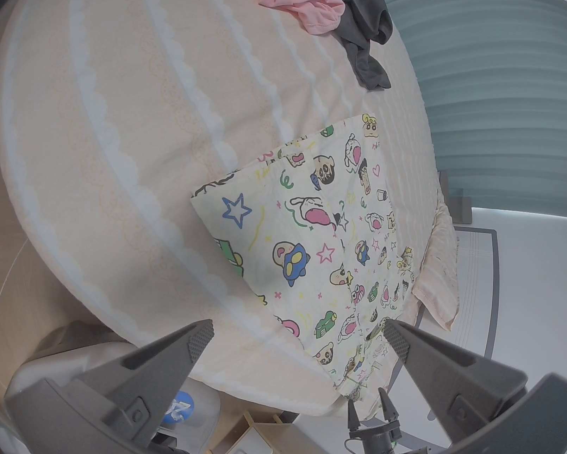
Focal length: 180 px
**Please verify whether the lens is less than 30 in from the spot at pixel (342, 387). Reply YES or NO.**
YES

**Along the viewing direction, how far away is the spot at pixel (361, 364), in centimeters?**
29.5

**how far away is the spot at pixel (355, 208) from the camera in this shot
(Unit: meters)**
0.281

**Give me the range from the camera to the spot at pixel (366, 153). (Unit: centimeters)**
29.2

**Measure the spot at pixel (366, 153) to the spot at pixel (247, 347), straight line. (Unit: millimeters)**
341

